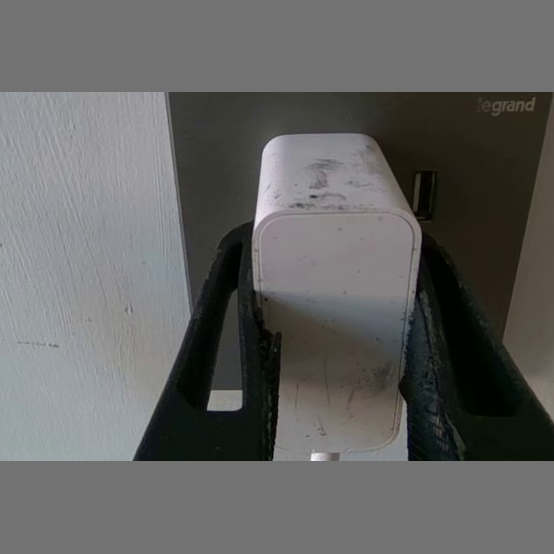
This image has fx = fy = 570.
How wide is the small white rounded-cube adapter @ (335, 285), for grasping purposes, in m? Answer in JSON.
{"result_m": 0.03}

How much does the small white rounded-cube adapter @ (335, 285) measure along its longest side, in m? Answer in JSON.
{"result_m": 0.07}

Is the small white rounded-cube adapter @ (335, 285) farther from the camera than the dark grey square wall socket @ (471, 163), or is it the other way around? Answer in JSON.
{"result": "dark grey square wall socket"}

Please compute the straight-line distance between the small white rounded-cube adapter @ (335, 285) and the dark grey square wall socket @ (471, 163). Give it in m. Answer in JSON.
{"result_m": 0.06}

